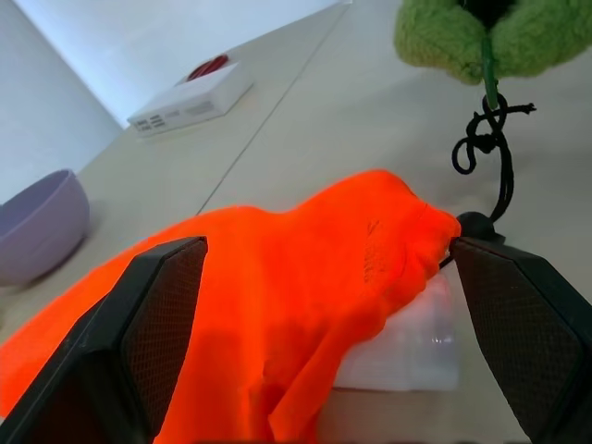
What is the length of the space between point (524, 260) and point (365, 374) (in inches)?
2.35

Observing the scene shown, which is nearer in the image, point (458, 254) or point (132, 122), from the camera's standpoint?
point (458, 254)

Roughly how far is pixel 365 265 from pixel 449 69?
2.98 inches

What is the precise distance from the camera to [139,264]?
76mm

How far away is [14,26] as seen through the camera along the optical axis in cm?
76.9

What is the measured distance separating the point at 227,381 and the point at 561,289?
9.9cm

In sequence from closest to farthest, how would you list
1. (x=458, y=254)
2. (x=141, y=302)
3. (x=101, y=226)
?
(x=141, y=302) < (x=458, y=254) < (x=101, y=226)

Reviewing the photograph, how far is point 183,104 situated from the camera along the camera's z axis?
478 millimetres

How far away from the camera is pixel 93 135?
0.88 metres

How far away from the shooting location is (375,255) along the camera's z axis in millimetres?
118

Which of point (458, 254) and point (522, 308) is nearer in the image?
point (522, 308)

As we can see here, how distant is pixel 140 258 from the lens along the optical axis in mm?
77

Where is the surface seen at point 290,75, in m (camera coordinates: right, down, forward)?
(-0.008, -0.188, 0.461)

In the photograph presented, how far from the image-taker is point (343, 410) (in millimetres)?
126

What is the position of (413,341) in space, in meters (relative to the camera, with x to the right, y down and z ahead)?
(0.035, 0.036, 0.109)

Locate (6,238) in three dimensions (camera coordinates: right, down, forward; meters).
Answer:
(-0.235, 0.012, 0.290)

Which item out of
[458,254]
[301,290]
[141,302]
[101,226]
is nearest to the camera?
[141,302]

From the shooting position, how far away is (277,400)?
0.361 ft

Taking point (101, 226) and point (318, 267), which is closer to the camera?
point (318, 267)

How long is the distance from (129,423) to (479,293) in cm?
8.0

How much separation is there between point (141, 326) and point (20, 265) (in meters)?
0.33

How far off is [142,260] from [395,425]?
9.6 centimetres

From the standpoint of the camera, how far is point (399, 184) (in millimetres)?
144
